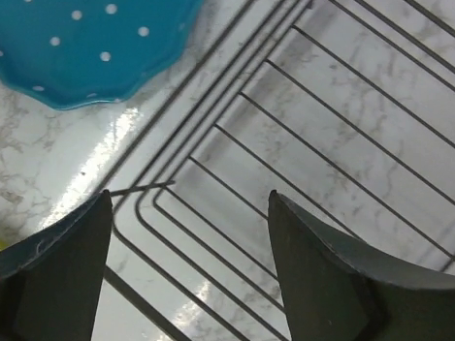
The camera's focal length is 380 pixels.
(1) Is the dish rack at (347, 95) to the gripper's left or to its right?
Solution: right
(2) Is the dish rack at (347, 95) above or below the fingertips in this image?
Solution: above
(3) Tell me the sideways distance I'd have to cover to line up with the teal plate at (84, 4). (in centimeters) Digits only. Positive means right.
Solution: -8.5
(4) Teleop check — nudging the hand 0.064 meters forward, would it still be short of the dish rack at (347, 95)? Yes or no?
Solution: yes
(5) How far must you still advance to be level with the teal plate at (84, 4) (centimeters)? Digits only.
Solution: 20.7
